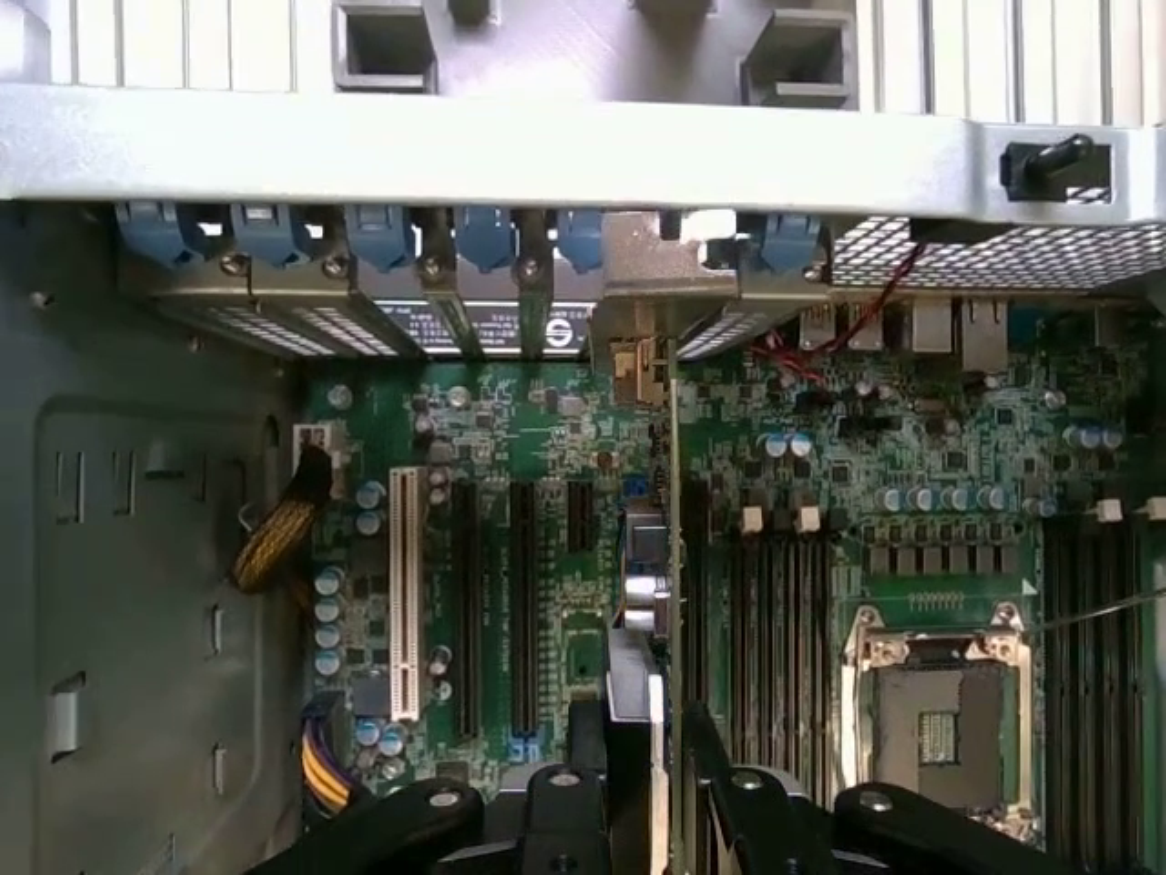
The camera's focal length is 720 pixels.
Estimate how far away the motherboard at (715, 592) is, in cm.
26.9
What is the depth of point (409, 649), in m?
0.24
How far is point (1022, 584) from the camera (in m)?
0.27
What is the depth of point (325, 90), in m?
0.28
